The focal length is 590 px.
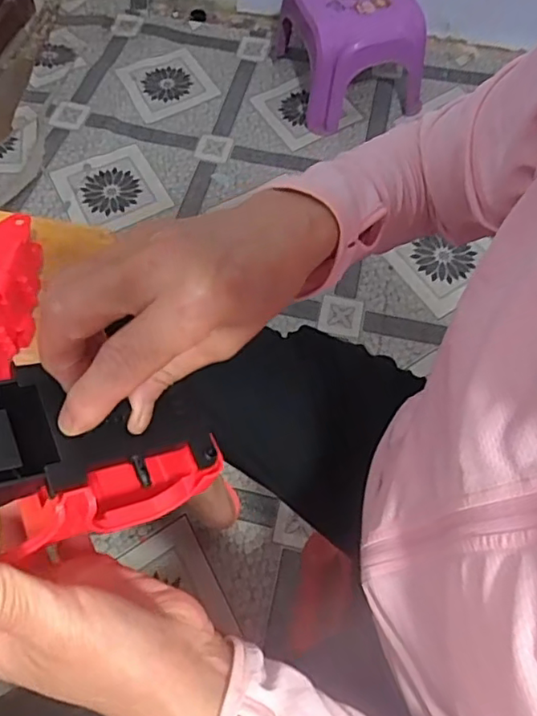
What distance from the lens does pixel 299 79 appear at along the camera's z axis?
5.054ft

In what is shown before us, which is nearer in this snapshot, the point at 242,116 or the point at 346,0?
the point at 346,0

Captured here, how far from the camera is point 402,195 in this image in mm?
368

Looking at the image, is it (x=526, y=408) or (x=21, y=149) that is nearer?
(x=526, y=408)

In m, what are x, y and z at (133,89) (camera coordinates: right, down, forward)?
(-0.351, -0.700, 1.507)

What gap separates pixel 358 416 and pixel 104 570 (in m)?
0.375

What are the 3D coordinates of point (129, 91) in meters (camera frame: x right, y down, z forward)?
(-0.359, -0.691, 1.495)

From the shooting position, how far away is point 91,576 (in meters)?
0.276

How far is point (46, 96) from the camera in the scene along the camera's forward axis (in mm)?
1446

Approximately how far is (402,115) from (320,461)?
116.9 centimetres

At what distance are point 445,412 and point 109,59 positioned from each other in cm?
158.4

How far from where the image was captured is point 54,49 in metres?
1.571

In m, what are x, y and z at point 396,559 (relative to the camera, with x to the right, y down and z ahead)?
(0.074, 0.117, 0.353)

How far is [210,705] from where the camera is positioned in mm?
234

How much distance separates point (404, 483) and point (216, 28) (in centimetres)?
163.2

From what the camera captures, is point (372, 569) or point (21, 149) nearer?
point (372, 569)

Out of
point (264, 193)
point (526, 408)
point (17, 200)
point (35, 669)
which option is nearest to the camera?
point (35, 669)

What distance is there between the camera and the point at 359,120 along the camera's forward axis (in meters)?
1.482

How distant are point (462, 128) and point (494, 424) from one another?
0.180m

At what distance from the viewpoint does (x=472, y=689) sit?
30.3cm

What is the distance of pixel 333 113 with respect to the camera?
1382 mm

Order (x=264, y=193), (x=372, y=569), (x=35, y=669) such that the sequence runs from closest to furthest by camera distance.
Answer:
(x=35, y=669), (x=264, y=193), (x=372, y=569)

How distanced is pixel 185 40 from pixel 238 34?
0.152 metres
